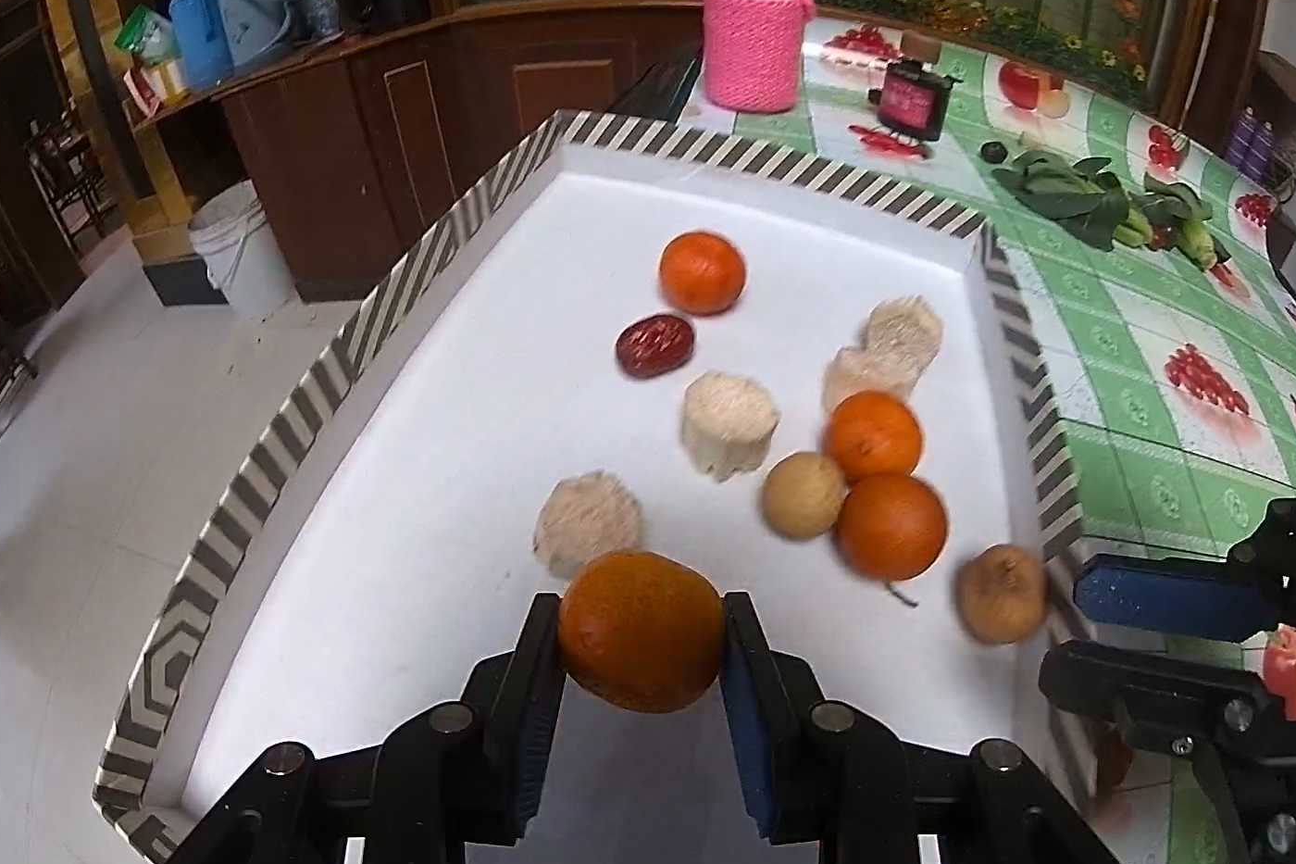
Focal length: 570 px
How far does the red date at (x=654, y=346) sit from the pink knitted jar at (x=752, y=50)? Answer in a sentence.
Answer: Going straight from the pink knitted jar at (x=752, y=50) to the red date covers 31.4 centimetres.
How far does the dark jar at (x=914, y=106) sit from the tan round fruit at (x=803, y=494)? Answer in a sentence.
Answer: Going straight from the tan round fruit at (x=803, y=494) to the dark jar at (x=914, y=106) covers 39.2 centimetres.
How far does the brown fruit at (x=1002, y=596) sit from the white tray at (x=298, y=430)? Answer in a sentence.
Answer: Going straight from the white tray to the brown fruit at (x=1002, y=596) covers 19.8 centimetres.
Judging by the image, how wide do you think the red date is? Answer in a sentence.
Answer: The physical width of the red date comes out to 2.0 centimetres.
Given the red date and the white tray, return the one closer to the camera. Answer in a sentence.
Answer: Of the red date and the white tray, the lower depth value goes to the white tray.
